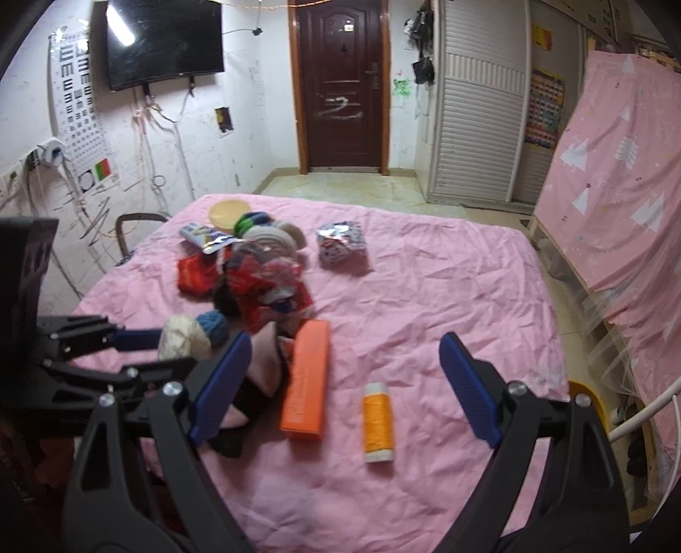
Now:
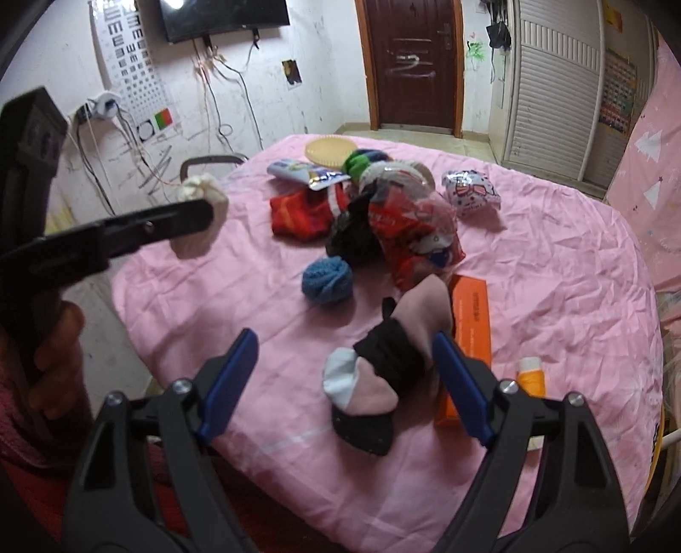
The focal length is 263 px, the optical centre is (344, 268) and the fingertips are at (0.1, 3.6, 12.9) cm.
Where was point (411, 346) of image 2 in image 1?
[249, 377]
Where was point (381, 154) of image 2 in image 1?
[265, 216]
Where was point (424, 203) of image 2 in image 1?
[270, 264]
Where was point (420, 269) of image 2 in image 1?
[266, 316]
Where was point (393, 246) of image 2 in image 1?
[244, 300]
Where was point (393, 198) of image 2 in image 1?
[245, 263]
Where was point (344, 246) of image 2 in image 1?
[221, 301]
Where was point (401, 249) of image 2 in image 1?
[251, 301]
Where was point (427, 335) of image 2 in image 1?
[259, 371]
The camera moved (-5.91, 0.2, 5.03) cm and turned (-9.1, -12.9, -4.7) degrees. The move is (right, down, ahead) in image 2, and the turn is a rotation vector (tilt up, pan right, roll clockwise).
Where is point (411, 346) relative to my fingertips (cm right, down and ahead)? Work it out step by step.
Match in image 1: (249, 377)
Lens distortion: too large to triangulate
Depth ≈ 11.4 cm
Right of the camera ≈ 3.1 cm
Down from the camera ≈ 3.6 cm
Offset = (right, down, depth) - fingertips = (3.1, 3.6, 11.4) - (0.1, 3.6, 12.9) = (3.0, 0.0, -1.5) cm
Would closing now pinch that exact spot? maybe
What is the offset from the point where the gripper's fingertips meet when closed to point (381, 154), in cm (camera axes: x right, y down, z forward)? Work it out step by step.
Match in image 1: (265, 216)
Lens distortion: too large to triangulate
Depth ≈ 25.3 cm
Right of the camera ≈ 3.8 cm
Down from the camera ≈ -11.8 cm
Offset = (right, down, depth) - fingertips = (3.8, -11.8, 25.3) - (0.1, 3.6, 12.9) = (3.7, -15.4, 12.4) cm
Would closing now pinch that exact spot? no
